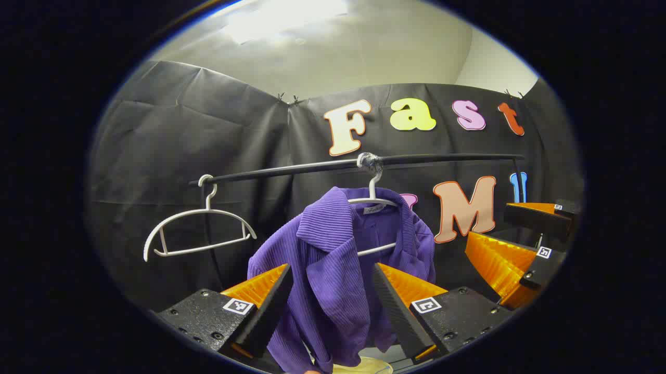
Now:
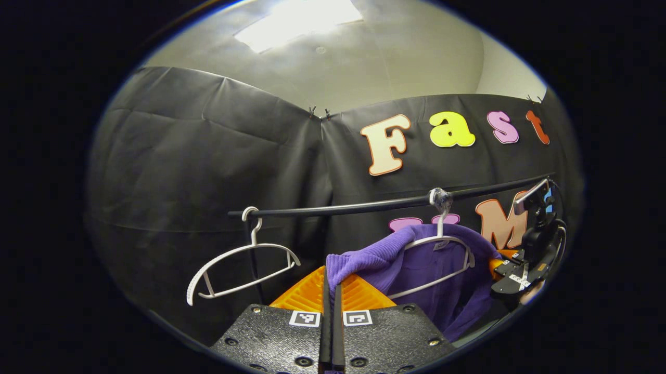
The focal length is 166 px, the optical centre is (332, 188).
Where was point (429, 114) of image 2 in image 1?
[392, 100]
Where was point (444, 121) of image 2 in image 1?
[406, 107]
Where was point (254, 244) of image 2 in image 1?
[207, 209]
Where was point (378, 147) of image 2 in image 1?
[338, 129]
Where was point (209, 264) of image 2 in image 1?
[164, 221]
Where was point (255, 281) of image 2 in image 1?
[207, 246]
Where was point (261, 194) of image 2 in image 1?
[223, 170]
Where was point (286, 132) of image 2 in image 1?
[252, 115]
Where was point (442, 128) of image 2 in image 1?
[403, 113]
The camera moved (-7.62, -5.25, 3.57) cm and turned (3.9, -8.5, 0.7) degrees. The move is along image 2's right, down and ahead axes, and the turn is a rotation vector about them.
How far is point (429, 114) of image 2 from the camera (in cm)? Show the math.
In image 1: (392, 100)
Lens distortion: too large to triangulate
Estimated depth ≈ 63.9 cm
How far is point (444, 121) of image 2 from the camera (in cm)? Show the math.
In image 1: (406, 107)
Lens distortion: too large to triangulate
Estimated depth ≈ 59.1 cm
